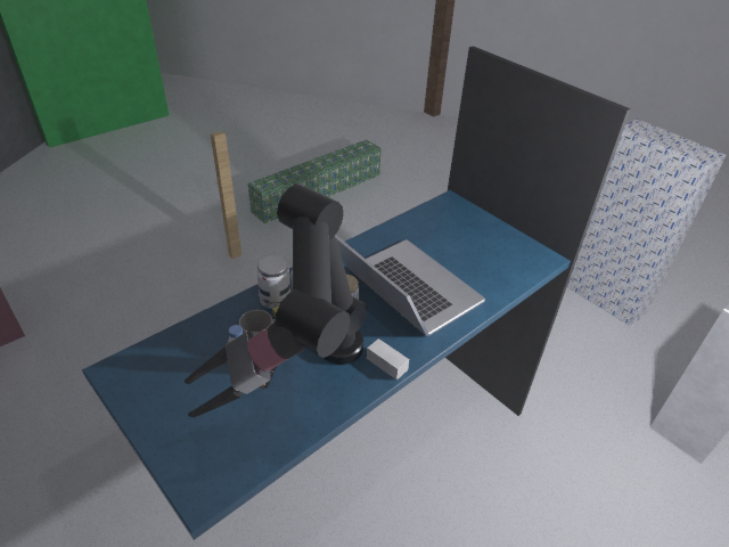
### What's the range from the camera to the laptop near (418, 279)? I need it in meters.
1.65 m

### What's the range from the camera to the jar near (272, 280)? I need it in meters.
1.49 m

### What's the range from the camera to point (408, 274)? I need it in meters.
1.67 m

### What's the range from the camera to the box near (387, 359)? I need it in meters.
1.38 m

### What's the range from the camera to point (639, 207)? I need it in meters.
2.42 m

